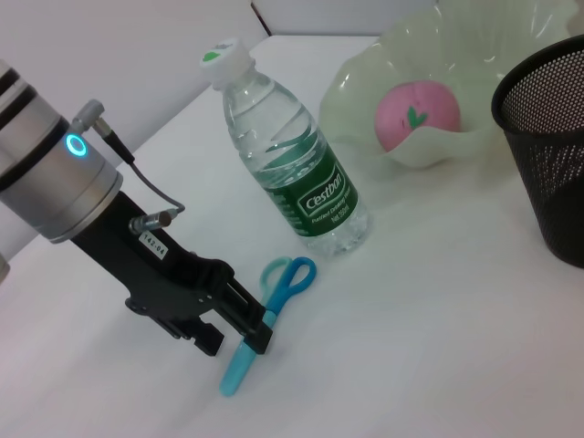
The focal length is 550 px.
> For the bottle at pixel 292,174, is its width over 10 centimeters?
nope
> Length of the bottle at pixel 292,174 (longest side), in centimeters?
around 18.0 centimeters
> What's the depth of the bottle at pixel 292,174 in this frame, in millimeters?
around 371 millimeters
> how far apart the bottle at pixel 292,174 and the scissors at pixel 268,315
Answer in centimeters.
around 11.2 centimeters
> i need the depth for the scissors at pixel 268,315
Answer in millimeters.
around 413 millimeters
